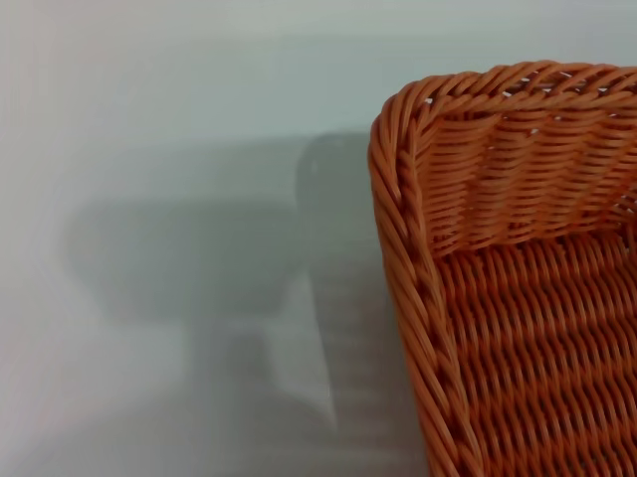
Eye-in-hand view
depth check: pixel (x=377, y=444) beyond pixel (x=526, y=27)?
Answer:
No
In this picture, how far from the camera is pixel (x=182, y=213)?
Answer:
~10.7 inches
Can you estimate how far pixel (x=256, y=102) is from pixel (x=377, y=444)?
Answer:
~6.7 inches
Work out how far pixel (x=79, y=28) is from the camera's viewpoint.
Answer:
~11.7 inches
